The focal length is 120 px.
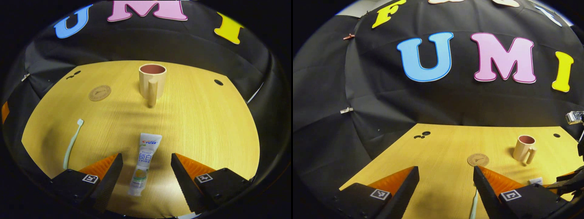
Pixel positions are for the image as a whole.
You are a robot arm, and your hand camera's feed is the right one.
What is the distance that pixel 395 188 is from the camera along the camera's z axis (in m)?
0.08

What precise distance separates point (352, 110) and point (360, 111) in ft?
0.21

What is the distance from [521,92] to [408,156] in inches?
27.00

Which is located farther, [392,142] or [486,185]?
[392,142]

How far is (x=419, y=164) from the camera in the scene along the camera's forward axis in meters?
0.40

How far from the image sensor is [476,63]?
513mm

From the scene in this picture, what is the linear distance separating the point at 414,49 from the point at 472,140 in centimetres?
63.7

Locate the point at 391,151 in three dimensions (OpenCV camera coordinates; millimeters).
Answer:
(-233, 227, 488)

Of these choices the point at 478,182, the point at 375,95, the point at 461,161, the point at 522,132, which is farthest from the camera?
the point at 375,95

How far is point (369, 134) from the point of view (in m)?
0.69

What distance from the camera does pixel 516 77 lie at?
47.9 centimetres

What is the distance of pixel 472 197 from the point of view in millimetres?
222

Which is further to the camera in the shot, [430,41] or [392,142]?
[392,142]

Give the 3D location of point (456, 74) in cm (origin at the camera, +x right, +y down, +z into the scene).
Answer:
(9.0, -21.0, 56.8)

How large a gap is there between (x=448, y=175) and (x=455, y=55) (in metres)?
0.61

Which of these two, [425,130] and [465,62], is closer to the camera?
[465,62]

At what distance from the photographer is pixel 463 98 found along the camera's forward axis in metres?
0.62

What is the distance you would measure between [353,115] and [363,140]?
0.21m

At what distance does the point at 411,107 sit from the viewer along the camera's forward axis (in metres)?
0.72

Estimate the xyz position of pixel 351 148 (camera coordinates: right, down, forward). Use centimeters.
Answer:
(-58.7, 27.4, 55.4)

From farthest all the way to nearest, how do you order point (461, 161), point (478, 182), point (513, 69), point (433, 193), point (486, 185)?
point (513, 69)
point (461, 161)
point (433, 193)
point (478, 182)
point (486, 185)

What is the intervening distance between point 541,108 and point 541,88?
0.13 metres

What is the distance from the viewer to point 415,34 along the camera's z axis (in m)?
0.52
